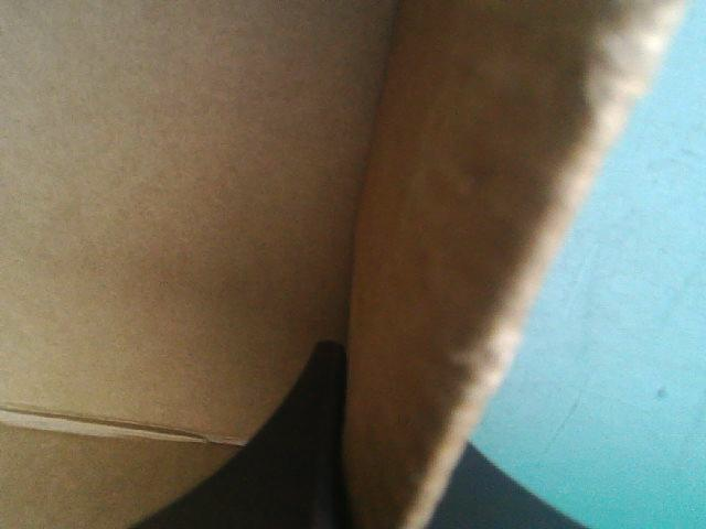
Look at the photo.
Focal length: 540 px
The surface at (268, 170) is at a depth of 5.8 inches.
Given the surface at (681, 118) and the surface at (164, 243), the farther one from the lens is the surface at (681, 118).
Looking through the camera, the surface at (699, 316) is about 9.0 inches away.
